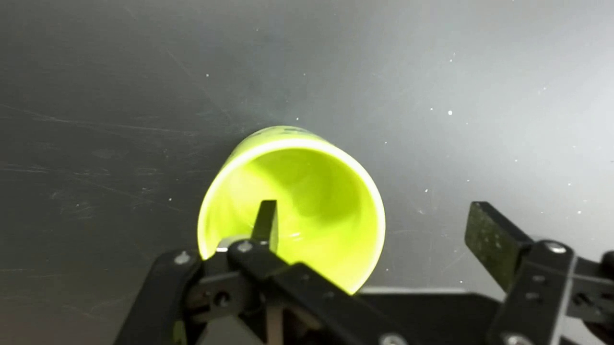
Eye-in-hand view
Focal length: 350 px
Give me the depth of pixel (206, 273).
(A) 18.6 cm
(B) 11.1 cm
B
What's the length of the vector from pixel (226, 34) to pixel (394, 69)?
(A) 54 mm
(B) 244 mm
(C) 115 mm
C
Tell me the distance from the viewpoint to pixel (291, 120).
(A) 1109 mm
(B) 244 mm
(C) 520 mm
B
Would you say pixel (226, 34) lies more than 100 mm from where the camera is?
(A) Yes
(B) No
A
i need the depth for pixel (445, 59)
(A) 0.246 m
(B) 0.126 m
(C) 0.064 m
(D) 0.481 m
A
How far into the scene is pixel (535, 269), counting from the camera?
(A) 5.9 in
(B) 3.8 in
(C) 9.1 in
B
